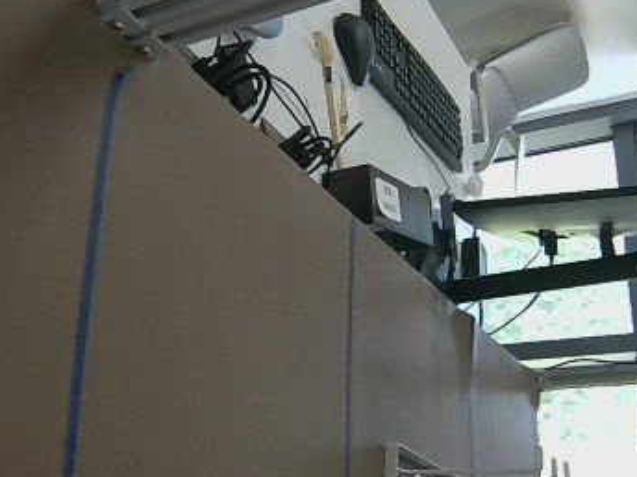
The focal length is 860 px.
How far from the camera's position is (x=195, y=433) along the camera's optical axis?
596 mm

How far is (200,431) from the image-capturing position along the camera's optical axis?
0.602m

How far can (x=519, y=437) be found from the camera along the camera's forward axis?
47.16 inches

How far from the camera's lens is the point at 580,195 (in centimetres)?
114.9

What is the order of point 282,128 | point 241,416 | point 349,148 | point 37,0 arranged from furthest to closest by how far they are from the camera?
point 349,148 → point 282,128 → point 241,416 → point 37,0

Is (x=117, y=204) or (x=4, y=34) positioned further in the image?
(x=117, y=204)

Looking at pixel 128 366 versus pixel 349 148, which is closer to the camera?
pixel 128 366

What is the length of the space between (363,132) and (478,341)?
12.79 inches

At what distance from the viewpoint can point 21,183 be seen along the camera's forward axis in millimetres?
503

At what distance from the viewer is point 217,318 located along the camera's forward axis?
648 millimetres

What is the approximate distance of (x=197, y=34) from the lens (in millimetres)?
604

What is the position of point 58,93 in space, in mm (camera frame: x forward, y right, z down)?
(546, -166, -93)

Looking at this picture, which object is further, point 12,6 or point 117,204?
point 117,204

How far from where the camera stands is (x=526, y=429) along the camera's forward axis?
1.228 meters

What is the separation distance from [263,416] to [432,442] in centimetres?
32.7

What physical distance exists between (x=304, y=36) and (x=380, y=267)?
1.156ft

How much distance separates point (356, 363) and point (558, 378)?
0.700m

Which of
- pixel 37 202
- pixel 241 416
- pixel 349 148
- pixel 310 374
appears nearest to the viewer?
pixel 37 202

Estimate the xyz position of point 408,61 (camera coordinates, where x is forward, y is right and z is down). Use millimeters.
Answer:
(1349, 137, -271)

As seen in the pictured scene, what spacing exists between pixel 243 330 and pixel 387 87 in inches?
27.09

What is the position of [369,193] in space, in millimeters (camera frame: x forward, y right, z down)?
(1002, 58, -52)

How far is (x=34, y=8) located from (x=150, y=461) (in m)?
0.300

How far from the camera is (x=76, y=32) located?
570 millimetres
